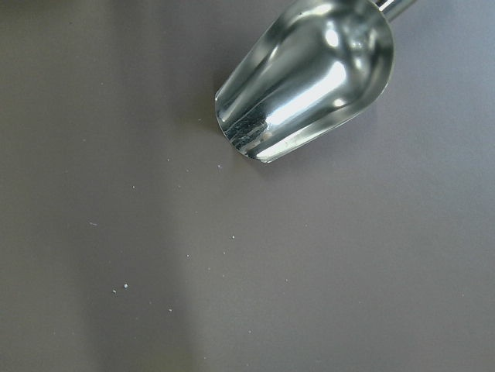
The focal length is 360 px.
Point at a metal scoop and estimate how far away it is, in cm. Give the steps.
Pixel: (310, 77)
Opposite edges: (271, 25), (363, 108)
Size in the image = sqrt((363 - 271)^2 + (108 - 25)^2) = 124 px
Actual size: about 9.5 cm
Distance from the camera = focal length * actual size / size in the image = 360 * 9.5 / 124 = 27.6 cm
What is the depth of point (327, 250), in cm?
31.9
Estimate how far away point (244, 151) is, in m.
0.303
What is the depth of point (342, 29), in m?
0.274
